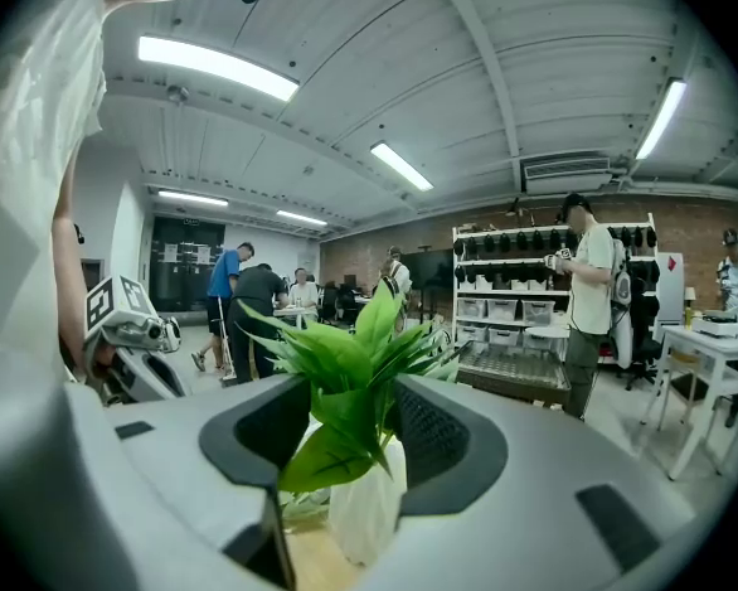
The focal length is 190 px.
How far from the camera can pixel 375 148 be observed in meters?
1.700

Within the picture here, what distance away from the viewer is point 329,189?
326.6cm

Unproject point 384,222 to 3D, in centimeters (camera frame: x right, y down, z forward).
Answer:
(38.7, -173.1, 431.9)

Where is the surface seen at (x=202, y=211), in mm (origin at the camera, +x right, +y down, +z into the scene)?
(-3762, -1885, 3145)

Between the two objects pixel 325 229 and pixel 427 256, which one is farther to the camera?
pixel 325 229

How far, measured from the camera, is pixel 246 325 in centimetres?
132.9

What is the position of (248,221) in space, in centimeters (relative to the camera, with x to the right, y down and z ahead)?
(-304.4, -187.6, 407.5)

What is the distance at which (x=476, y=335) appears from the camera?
2.661 metres

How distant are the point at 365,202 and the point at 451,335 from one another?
3.151 metres

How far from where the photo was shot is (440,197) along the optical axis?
11.447ft

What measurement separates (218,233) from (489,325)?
616.7 centimetres

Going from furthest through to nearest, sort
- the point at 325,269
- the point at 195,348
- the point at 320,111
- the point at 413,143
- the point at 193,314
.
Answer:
1. the point at 325,269
2. the point at 193,314
3. the point at 195,348
4. the point at 413,143
5. the point at 320,111

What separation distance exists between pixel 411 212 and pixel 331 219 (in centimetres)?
196.2

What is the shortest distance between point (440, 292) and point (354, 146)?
2718 mm

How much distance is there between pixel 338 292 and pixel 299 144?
3.026m

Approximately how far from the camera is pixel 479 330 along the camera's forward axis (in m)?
2.635

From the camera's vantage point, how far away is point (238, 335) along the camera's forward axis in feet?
4.249

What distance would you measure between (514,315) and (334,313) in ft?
11.868

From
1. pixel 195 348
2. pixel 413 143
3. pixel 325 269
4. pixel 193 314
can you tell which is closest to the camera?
pixel 413 143

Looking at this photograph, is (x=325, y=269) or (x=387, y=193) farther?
(x=325, y=269)

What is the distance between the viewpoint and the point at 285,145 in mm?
1930

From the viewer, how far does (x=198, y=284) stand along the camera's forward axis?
3.728 metres

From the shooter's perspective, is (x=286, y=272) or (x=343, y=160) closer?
(x=343, y=160)
